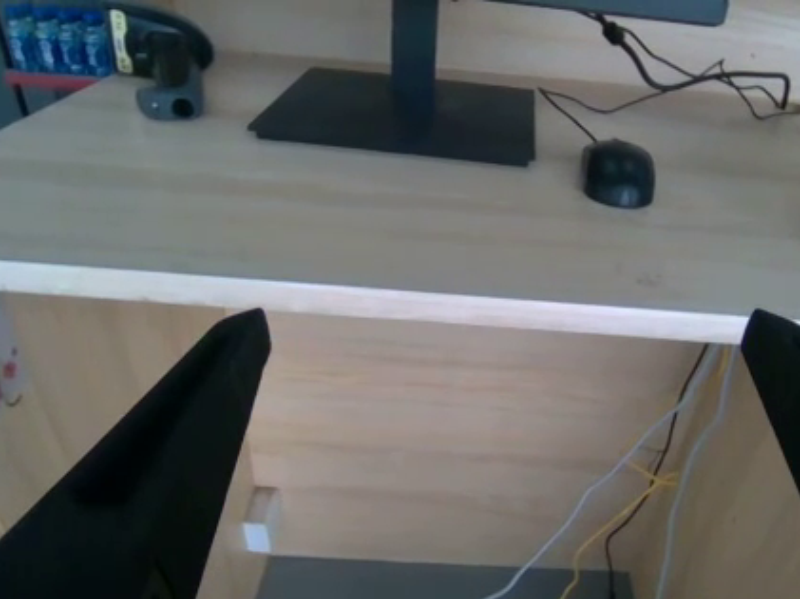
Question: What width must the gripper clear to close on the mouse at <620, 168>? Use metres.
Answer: 0.051 m.

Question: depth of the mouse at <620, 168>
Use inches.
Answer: 17.4 in.

